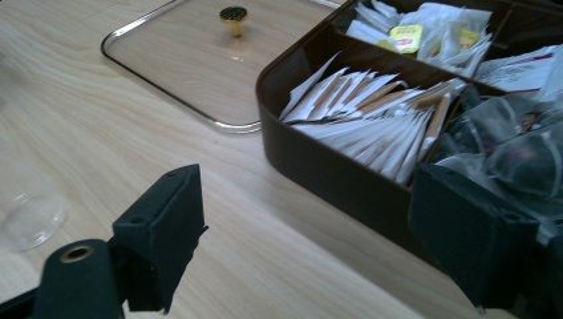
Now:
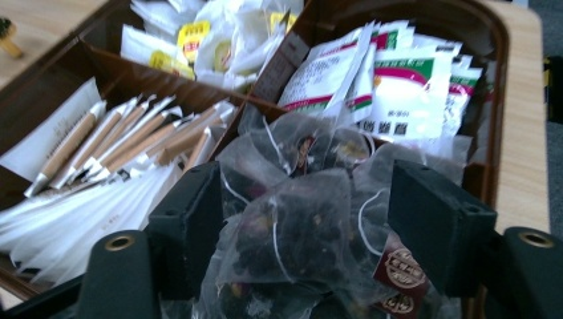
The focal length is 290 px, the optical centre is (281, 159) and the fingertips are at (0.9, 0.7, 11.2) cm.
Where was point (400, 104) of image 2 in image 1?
out of view
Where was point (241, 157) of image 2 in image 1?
[485, 115]
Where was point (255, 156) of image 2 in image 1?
[496, 117]
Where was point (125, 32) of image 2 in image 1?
[354, 24]
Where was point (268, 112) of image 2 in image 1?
[485, 92]
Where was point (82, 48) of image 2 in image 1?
[327, 32]
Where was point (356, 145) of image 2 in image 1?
out of view
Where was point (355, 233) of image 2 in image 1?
out of view
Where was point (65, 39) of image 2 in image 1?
[323, 23]
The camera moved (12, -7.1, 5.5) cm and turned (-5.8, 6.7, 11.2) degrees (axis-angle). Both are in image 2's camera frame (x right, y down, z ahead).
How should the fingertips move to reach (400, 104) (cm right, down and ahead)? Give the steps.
In image 1: out of view, so can't triangulate
Depth ≈ 17.0 cm
Right of the camera = (x - centre x) × depth / focal length = (400 - 281) × 17.0 / 290 = 7.0 cm
Down from the camera = (y - centre y) × depth / focal length = (104 - 159) × 17.0 / 290 = -3.2 cm
From the fingertips = (right, down, depth) - fingertips = (7.0, -3.2, 17.0) - (0.9, 0.7, 11.2) = (6.1, -3.9, 5.8) cm
Would the fingertips close on that exact spot? no
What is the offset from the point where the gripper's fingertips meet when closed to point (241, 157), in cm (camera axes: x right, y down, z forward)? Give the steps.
In image 1: (485, 115)
Lens distortion: small
Without the rotation = (485, 115) rotated by (5.8, -6.7, -11.2) degrees = (428, 54)
Shift in x = 428 - 241 = 187 px
Pixels from centre = 428 - 281 = 147 px
Depth = (focal length × move right - pixels from centre × move ahead) / shift = (290 × 12 - 147 × 5.5) / 187 = (3480 - 808.5) / 187 = 2671.5 / 187 = 14.3 cm
Right of the camera = (x - centre x) × depth / focal length = (241 - 281) × 14.3 / 290 = -2.0 cm
Down from the camera = (y - centre y) × depth / focal length = (157 - 159) × 14.3 / 290 = -0.1 cm
From the fingertips = (right, down, depth) - fingertips = (-2.0, -0.1, 14.3) - (0.9, 0.7, 11.2) = (-2.9, -0.8, 3.1) cm
Would the fingertips close on that exact spot? no
